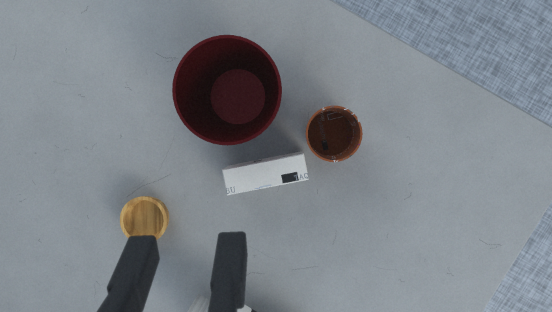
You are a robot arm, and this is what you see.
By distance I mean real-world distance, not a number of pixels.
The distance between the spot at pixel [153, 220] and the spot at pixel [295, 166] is 147 mm.
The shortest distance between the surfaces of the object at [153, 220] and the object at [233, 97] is 81 mm.
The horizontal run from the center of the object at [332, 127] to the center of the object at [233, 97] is 88 mm.
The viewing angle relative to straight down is 4 degrees.
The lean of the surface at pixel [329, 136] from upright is 90 degrees.
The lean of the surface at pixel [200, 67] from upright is 12 degrees.
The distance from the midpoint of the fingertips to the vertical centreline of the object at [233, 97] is 65 mm.
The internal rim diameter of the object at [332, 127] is 42 mm.
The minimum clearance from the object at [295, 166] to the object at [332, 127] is 6 mm.
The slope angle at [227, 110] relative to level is 0 degrees.
